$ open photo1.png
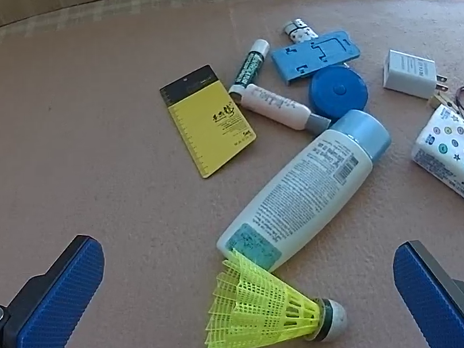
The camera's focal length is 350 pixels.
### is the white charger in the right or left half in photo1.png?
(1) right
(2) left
1

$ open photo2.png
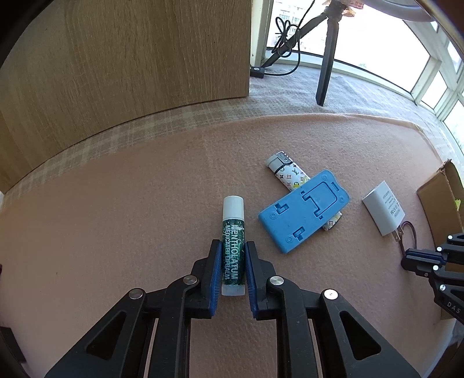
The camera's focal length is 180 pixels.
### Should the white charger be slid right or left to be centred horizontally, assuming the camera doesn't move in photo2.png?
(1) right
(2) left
2

